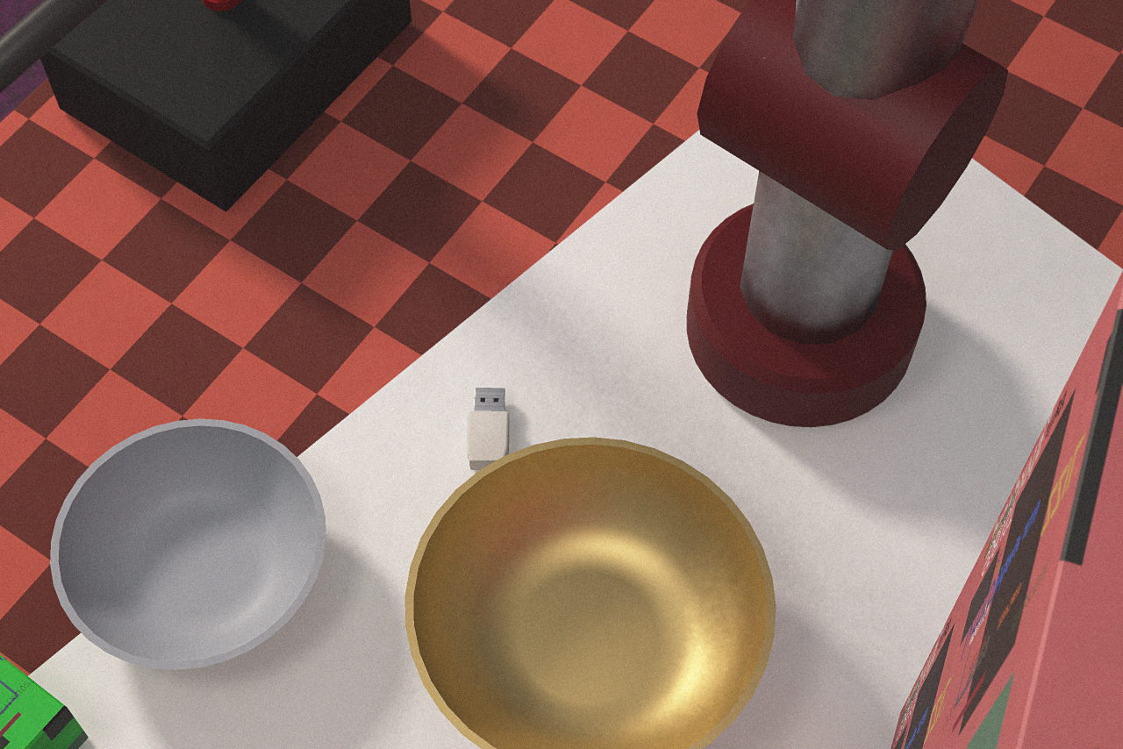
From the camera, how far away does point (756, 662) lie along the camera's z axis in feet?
2.012

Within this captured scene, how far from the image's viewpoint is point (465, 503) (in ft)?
2.122

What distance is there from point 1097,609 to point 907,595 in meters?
0.324

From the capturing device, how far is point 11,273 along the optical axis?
73.6cm

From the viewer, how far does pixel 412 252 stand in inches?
29.19

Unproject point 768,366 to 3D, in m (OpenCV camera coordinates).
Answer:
(0.078, -0.003, 0.672)

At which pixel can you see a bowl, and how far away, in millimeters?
[188, 544], 669 millimeters

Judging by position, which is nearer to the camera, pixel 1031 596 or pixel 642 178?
pixel 1031 596

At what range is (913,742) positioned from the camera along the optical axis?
0.548 metres

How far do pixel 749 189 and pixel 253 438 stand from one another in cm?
23.8

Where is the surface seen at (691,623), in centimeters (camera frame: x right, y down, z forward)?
(4.8, 9.1, 65.1)

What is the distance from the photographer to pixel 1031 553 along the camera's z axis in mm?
397

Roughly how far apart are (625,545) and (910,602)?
108 millimetres

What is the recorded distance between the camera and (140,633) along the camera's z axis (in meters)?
0.646

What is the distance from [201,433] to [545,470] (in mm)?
131

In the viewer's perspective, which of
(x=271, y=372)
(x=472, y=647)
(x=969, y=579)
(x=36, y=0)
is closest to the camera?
(x=969, y=579)

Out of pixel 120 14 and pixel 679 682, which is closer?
pixel 679 682

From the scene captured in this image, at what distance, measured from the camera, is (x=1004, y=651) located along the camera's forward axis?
15.44 inches
